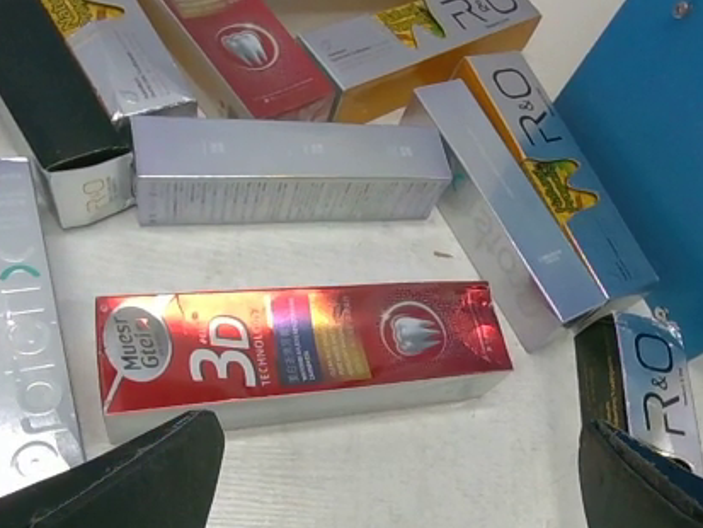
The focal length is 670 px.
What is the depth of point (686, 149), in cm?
38.6
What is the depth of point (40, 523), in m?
0.08
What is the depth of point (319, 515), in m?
0.32
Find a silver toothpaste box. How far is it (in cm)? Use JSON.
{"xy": [9, 390], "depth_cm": 26.5}
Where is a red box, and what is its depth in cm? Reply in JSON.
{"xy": [274, 355], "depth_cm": 30.6}
